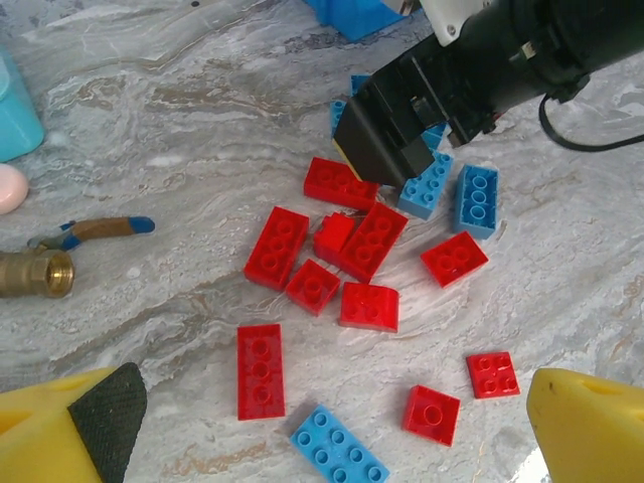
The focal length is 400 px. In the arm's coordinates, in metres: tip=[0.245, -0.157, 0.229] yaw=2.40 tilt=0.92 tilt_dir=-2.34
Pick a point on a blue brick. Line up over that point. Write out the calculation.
Blue brick: at (337, 447)
Going straight down, the gripper lands at: (324, 425)
Gap right in the picture ≈ 0.009 m
Gap up in the picture ≈ -0.014 m
Picture right, in the arm's axes = (cos(yaw), sin(yaw)) = (cos(2.40), sin(2.40)) = (-0.737, 0.675)
Picture up, in the arm's axes = (-sin(yaw), cos(yaw)) = (-0.675, -0.737)
Move = gap right × picture right + gap up × picture up = 0.009 × (-0.737, 0.675) + (-0.014) × (-0.675, -0.737) = (0.003, 0.016) m
New position = tip + move = (0.245, -0.157) + (0.003, 0.016) = (0.248, -0.141) m
Length of the move = √(0.003² + 0.016²) = 0.016 m
Lined up to begin with (within 0.02 m)? 0.016 < 0.02, so yes
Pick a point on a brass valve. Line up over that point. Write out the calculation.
Brass valve: at (30, 273)
Going straight down, the gripper lands at: (324, 425)
Gap right in the picture ≈ -0.220 m
Gap up in the picture ≈ 0.100 m
Picture right, in the arm's axes = (cos(yaw), sin(yaw)) = (cos(2.40), sin(2.40)) = (-0.737, 0.675)
Picture up, in the arm's axes = (-sin(yaw), cos(yaw)) = (-0.675, -0.737)
Move = gap right × picture right + gap up × picture up = -0.220 × (-0.737, 0.675) + 0.100 × (-0.675, -0.737) = (0.095, -0.222) m
New position = tip + move = (0.245, -0.157) + (0.095, -0.222) = (0.340, -0.379) m
Length of the move = √(0.095² + (-0.222)²) = 0.241 m
Lined up to begin with (within 0.02 m)? 0.241 ≥ 0.02, so no
